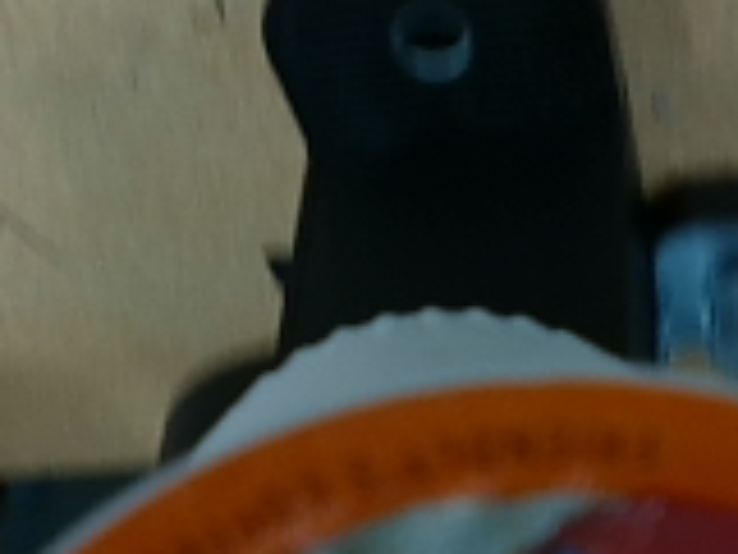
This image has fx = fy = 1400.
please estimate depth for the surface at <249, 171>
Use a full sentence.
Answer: Seen from the camera, the surface at <249, 171> lies at a depth of 59.2 cm.
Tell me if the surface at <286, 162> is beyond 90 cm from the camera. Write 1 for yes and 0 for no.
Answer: 0
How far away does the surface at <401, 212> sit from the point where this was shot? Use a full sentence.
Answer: The distance from the camera to the surface at <401, 212> is 50.0 cm.
